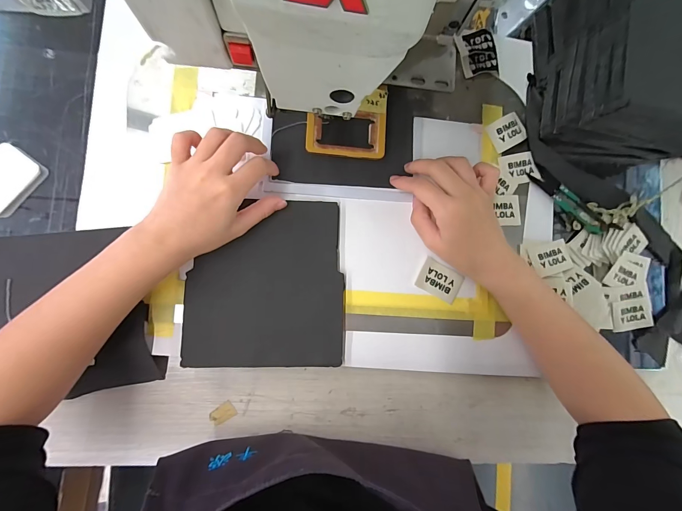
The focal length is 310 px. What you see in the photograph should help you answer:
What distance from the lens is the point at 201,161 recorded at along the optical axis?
0.862 feet

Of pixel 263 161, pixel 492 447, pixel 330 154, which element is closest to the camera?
pixel 263 161

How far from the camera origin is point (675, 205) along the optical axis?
395 mm

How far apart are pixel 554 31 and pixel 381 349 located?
39.4 cm

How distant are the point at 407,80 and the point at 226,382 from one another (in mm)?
363

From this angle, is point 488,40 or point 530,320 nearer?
point 530,320

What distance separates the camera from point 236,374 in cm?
32.4

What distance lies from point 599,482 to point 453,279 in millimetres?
197

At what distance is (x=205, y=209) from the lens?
0.26 meters

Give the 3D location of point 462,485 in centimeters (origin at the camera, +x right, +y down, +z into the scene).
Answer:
(9.9, 18.8, 25.3)

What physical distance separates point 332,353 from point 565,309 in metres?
0.23

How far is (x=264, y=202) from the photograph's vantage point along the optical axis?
0.30 m

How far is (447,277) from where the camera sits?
33.8 cm

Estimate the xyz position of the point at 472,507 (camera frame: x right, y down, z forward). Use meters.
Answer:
(0.097, 0.187, 0.229)

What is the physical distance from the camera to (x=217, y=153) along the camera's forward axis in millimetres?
262

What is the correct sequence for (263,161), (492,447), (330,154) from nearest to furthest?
(263,161), (330,154), (492,447)

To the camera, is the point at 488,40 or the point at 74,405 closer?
the point at 74,405

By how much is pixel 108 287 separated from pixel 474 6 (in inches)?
15.82

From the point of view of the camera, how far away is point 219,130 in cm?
26.8

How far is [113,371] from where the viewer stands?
302 millimetres

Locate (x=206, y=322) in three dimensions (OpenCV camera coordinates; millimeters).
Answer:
(-133, 66, 306)

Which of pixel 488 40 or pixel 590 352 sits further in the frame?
pixel 488 40

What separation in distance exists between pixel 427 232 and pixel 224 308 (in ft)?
0.72
